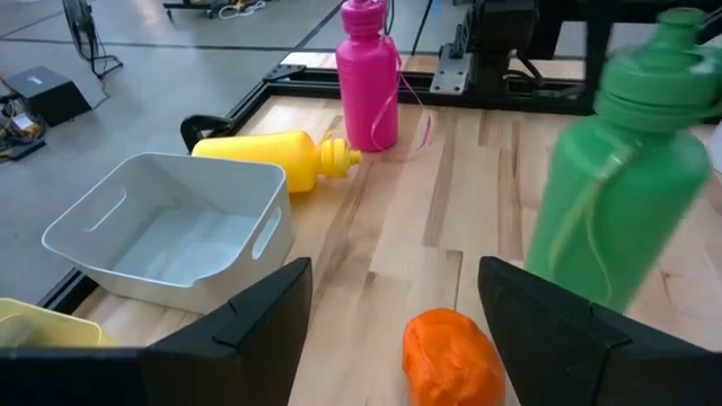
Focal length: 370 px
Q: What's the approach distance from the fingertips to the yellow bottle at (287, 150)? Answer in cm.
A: 31.3 cm more.
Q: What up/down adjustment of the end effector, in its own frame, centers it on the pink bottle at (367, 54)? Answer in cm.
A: The gripper should go 7.6 cm up.
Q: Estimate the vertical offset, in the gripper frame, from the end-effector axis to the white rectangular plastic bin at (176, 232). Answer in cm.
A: Go 11.4 cm down.
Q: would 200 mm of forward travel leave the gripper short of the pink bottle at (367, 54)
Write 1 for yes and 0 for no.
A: 1
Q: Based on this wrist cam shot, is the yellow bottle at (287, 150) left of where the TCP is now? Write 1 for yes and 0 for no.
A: 1
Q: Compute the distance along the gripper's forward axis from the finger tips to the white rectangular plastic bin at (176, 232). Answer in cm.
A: About 28.3 cm along the axis.
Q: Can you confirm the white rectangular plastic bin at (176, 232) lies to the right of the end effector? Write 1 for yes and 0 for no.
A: 0
